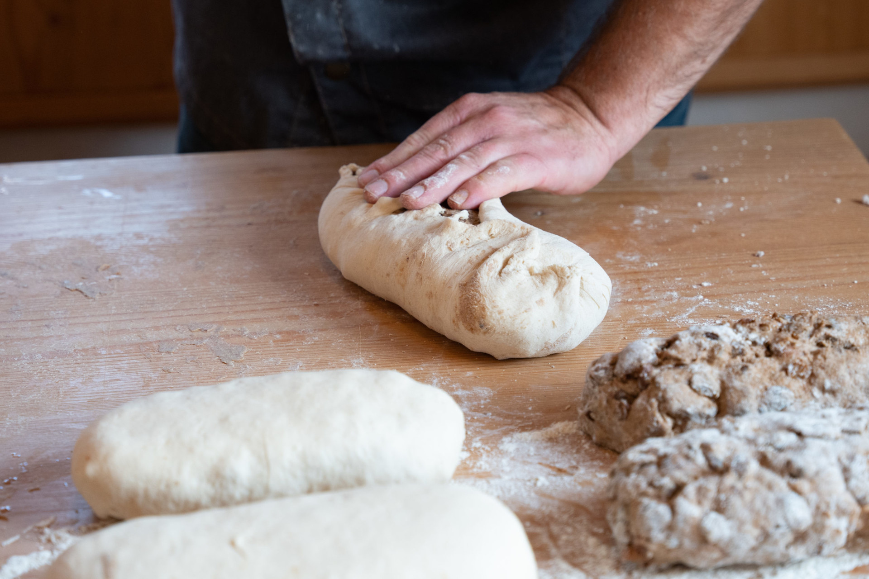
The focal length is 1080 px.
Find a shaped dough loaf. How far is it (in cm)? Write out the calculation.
Pixel: (267, 443)
Edge pixels: (72, 463), (461, 418)
Apparent size = √((461 - 72)² + (463 - 418)²) = 392 px
Real size ≈ 24.0 cm
Distance from the camera = focal length × real size / apparent size = 1080 × 24.0 / 392 = 66.1 cm
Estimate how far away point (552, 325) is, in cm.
77.2
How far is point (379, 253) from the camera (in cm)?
83.9
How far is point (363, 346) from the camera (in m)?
0.82
